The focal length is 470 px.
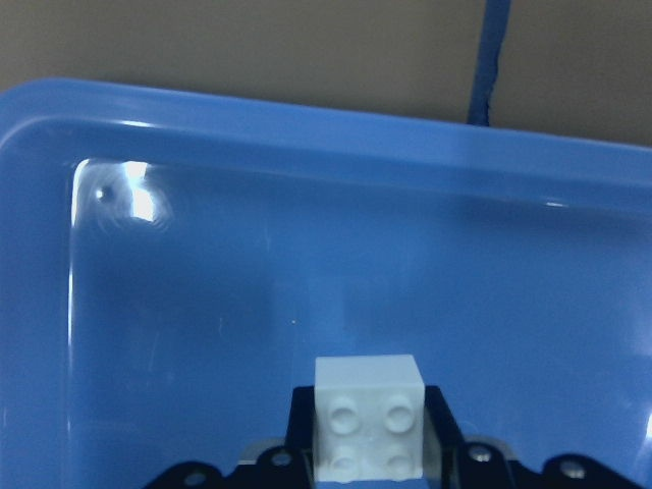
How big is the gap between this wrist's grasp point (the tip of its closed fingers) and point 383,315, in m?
0.050

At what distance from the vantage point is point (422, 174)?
0.173m

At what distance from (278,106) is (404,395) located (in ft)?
0.318

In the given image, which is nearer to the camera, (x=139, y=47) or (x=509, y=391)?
(x=139, y=47)

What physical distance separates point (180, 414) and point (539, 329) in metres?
0.159

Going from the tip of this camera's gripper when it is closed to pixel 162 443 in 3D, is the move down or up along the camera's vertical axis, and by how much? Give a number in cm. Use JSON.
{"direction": "down", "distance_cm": 2.7}

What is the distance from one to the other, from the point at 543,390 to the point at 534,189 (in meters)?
0.092

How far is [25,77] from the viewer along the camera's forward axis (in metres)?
0.175

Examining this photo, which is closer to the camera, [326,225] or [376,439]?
[376,439]

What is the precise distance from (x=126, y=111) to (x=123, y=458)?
147 millimetres

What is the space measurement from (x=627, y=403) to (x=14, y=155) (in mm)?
267

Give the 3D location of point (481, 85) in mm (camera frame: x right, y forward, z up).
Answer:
(60, 187, 64)

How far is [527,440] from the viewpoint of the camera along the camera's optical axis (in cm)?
21.5

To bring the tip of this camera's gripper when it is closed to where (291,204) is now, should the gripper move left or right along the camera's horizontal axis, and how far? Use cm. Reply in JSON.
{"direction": "left", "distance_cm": 2.7}

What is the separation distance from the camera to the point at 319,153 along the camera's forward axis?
160 mm

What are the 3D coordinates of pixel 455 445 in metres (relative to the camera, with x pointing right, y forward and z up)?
(0.032, 0.118, -0.050)

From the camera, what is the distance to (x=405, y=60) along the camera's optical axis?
18.3 cm

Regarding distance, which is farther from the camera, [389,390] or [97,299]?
[97,299]

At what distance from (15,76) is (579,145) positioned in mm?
204

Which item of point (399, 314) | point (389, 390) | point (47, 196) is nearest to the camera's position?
point (389, 390)

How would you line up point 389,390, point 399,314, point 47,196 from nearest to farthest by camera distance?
1. point 389,390
2. point 47,196
3. point 399,314

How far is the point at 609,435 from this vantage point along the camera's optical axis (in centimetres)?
21.7

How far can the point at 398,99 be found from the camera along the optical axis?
0.186m

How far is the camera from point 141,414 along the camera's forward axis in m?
0.200

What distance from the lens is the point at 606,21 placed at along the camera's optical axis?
185mm

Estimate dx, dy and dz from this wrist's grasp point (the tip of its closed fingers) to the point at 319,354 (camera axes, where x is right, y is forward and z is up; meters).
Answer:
(-0.016, 0.041, 0.012)

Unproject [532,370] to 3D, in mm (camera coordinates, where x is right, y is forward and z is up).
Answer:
(90, 209, -55)
